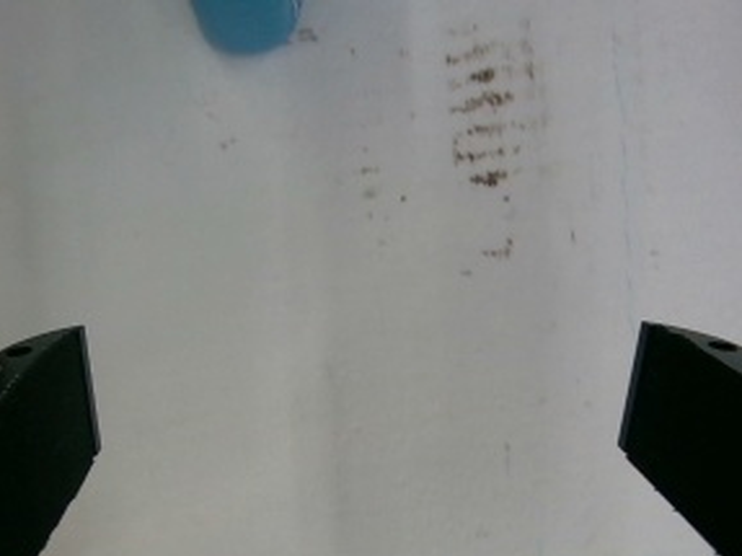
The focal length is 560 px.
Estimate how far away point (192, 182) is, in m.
0.253
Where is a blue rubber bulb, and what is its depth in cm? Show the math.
Location: (246, 27)
Edge pixels: (200, 27), (293, 27)
Span in the image = 293 − 200 = 93 px
Actual span ≈ 4.0 cm
Depth = focal length × actual span / span in the image = 560 × 4.0 / 93 = 24.1 cm
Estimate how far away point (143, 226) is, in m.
0.255
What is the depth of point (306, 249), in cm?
25.6
